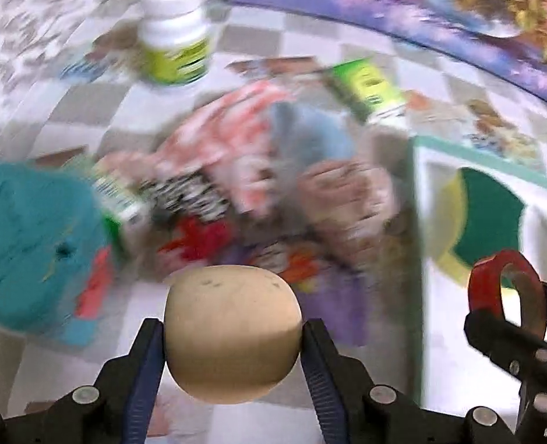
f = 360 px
Q1. Need depth of point 300,157 from the camera. In centimetres, please.
A1. Depth: 21.9 cm.

Q2. Which is the closer of the two, point 95,433 or point 7,358?
A2. Point 95,433 is closer.

Q3. camera to point 123,323 distance pls
In centimetres, please.
A3. Roughly 20.5 cm.

